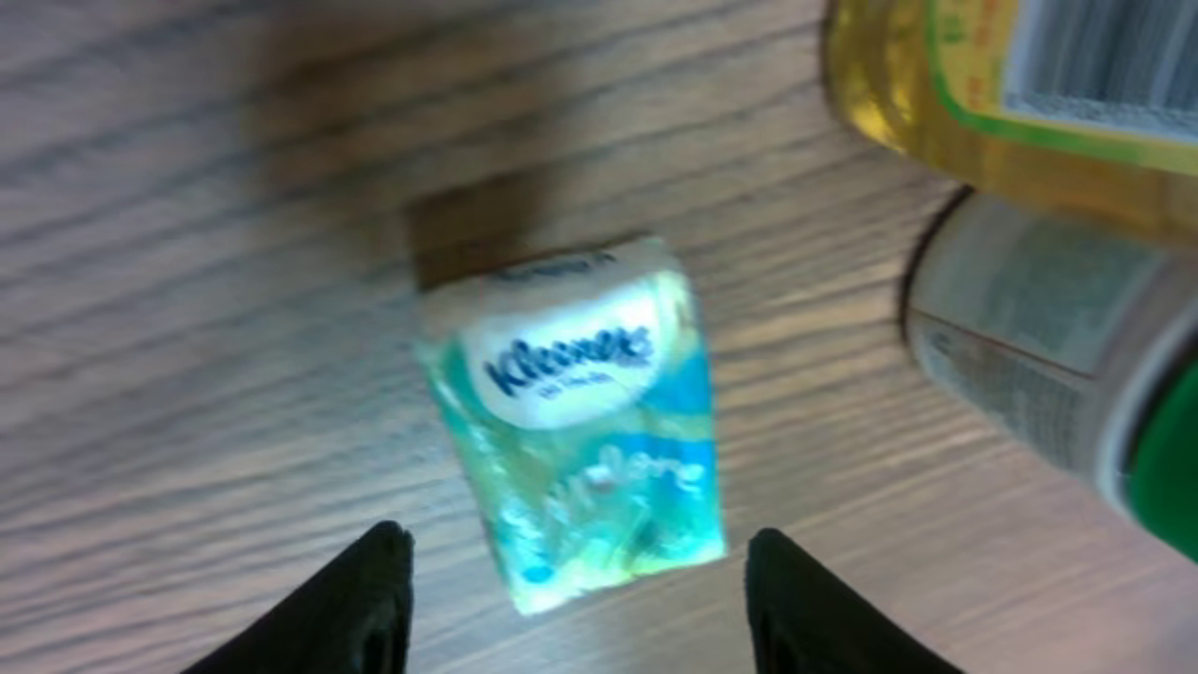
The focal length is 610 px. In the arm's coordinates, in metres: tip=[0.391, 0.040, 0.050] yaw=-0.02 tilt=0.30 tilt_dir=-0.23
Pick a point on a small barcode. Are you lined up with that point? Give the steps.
Small barcode: pixel (1105, 53)
Spot straight below the gripper: (557, 460)
Offset right in the image ≈ 0.067 m
Offset up in the image ≈ 0.071 m
Image right, in the arm's axes = (cos(yaw), sin(yaw)) = (cos(-0.02), sin(-0.02)) = (1.000, -0.020)
Image up, in the arm's axes = (-sin(yaw), cos(yaw)) = (0.020, 1.000)
Move = offset right × image right + offset up × image up = 0.067 × (1.000, -0.020) + 0.071 × (0.020, 1.000) = (0.068, 0.070) m
Target = tip + move = (0.391, 0.040) + (0.068, 0.070) = (0.459, 0.110) m
Length of the move = √(0.068² + 0.070²) = 0.098 m
Lined up (within 0.02 m)? 0.098 ≥ 0.02, so no
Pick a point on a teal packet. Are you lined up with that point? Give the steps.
Teal packet: pixel (564, 352)
Spot straight below the gripper: (557, 460)
Offset right in the image ≈ 0.002 m
Offset up in the image ≈ 0.022 m
Image right, in the arm's axes = (cos(yaw), sin(yaw)) = (cos(-0.02), sin(-0.02)) = (1.000, -0.020)
Image up, in the arm's axes = (-sin(yaw), cos(yaw)) = (0.020, 1.000)
Move = offset right × image right + offset up × image up = 0.002 × (1.000, -0.020) + 0.022 × (0.020, 1.000) = (0.002, 0.022) m
Target = tip + move = (0.391, 0.040) + (0.002, 0.022) = (0.393, 0.062) m
Length of the move = √(0.002² + 0.022²) = 0.022 m
Lined up (within 0.02 m)? 0.022 ≥ 0.02, so no
